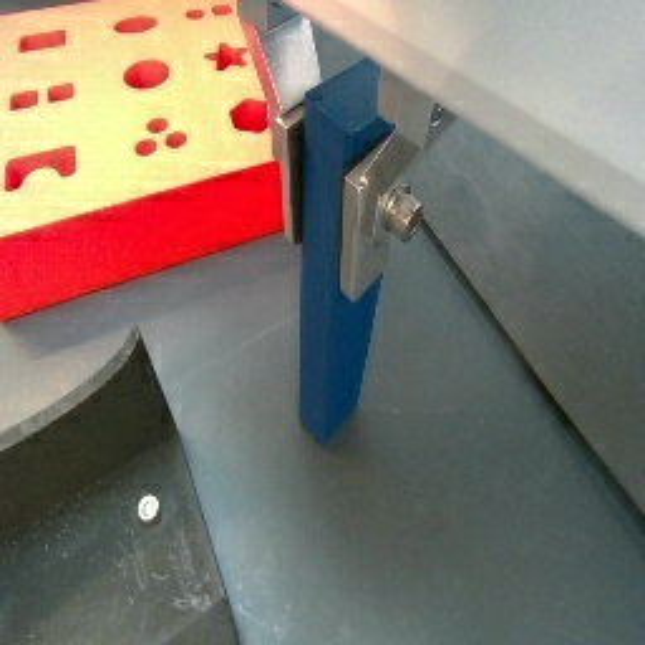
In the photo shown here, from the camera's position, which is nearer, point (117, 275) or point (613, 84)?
point (613, 84)

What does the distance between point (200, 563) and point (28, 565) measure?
0.262 feet

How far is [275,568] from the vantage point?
0.196 metres

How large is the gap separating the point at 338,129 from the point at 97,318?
0.212 meters

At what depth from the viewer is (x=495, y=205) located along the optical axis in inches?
10.71

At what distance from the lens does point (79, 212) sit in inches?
9.16

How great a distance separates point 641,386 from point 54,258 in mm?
346

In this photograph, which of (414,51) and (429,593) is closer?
(414,51)

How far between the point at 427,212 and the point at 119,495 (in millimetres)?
252

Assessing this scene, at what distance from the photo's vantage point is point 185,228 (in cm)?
26.8

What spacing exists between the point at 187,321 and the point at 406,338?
14.7 cm

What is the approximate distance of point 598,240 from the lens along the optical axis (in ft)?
0.756

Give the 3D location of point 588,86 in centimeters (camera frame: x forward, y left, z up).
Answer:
(6.0, -4.2, 2.7)

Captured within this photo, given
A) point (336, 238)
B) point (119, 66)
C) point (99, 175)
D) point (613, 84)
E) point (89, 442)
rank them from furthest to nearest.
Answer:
point (119, 66) > point (99, 175) > point (89, 442) > point (336, 238) > point (613, 84)

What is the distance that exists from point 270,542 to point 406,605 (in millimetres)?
71

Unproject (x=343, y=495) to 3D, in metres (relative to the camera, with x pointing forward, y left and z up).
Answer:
(0.214, -0.016, -0.070)

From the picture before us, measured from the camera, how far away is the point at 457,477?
221mm

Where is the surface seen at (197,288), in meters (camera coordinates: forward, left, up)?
(0.275, 0.082, 0.018)

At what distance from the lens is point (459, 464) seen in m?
0.224

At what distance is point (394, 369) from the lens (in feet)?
0.827

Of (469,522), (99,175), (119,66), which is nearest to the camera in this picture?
(469,522)

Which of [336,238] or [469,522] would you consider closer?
[336,238]

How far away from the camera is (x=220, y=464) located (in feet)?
0.717
